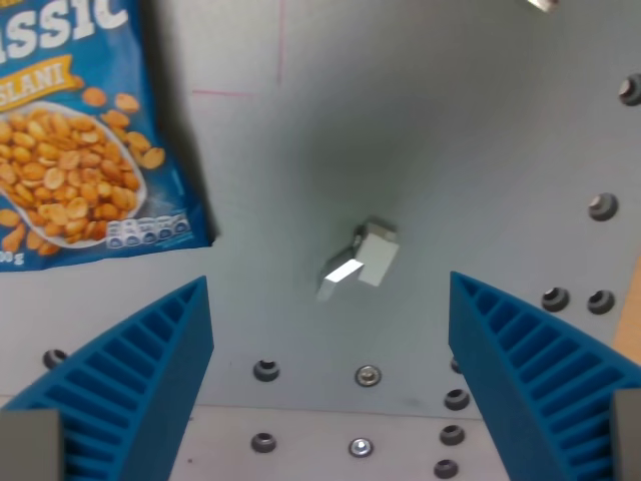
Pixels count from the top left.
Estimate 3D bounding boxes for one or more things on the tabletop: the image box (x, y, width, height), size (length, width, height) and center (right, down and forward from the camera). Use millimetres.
1. small white block: [356, 225, 43, 62]; [31, 21, 23]; [31, 7, 368] mm

